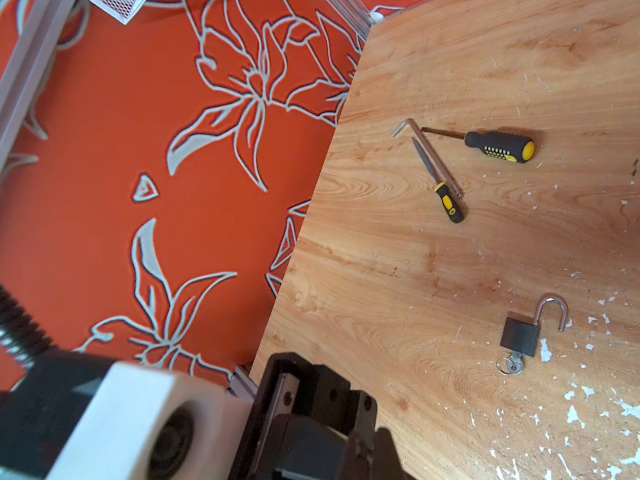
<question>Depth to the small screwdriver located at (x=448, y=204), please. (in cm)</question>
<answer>~41.9 centimeters</answer>
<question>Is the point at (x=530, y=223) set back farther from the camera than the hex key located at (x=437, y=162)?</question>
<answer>No</answer>
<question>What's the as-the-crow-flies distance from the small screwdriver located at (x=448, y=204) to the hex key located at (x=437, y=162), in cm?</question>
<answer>~7.7 centimeters</answer>
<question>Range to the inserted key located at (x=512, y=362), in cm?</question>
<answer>~31.2 centimeters</answer>
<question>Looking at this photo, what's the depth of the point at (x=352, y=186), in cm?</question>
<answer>~60.9 centimeters</answer>
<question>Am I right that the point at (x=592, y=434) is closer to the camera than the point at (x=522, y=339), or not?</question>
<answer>Yes</answer>
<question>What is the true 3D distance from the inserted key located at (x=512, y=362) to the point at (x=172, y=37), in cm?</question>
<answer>~64.6 centimeters</answer>
